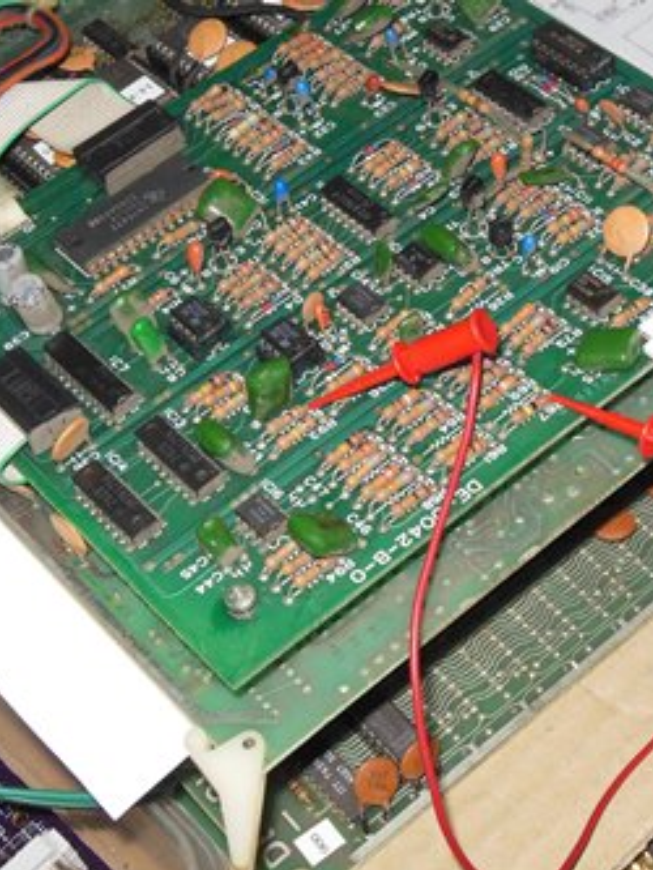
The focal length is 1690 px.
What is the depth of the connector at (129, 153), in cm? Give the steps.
Endpoints: (89, 175), (175, 118)
Actual size ≈ 2.4 cm
Apparent size = √((175 - 89)² + (175 - 118)²) = 103 px
Distance = focal length · actual size / apparent size = 1690 · 2.4 / 103 = 39.4 cm
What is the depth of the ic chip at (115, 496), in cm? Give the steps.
Endpoints: (79, 468), (147, 534)
Actual size ≈ 1.8 cm
Apparent size = √((147 - 79)² + (534 - 468)²) = 95 px
Distance = focal length · actual size / apparent size = 1690 · 1.8 / 95 = 32.0 cm
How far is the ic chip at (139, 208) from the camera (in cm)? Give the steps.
Endpoints: (65, 260), (208, 176)
Actual size ≈ 3.7 cm
Apparent size = √((208 - 65)² + (260 - 176)²) = 166 px
Distance = focal length · actual size / apparent size = 1690 · 3.7 / 166 = 37.7 cm
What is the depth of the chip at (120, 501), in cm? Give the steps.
Endpoints: (79, 468), (145, 535)
Actual size ≈ 1.8 cm
Apparent size = √((145 - 79)² + (535 - 468)²) = 94 px
Distance = focal length · actual size / apparent size = 1690 · 1.8 / 94 = 32.4 cm
